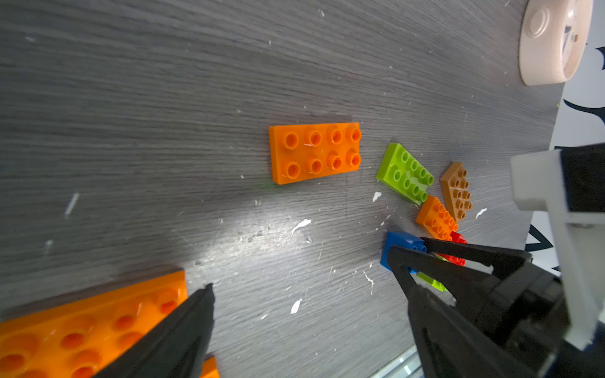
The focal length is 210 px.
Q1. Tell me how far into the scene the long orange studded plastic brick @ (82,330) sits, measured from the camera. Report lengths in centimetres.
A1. 8.6 centimetres

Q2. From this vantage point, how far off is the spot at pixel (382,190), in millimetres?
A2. 188 millimetres

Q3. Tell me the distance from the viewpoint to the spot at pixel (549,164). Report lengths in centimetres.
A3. 10.7 centimetres

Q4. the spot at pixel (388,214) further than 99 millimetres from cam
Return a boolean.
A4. true

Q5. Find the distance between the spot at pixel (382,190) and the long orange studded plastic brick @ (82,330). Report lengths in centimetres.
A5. 19.6 centimetres

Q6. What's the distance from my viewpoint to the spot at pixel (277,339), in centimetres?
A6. 15.4 centimetres

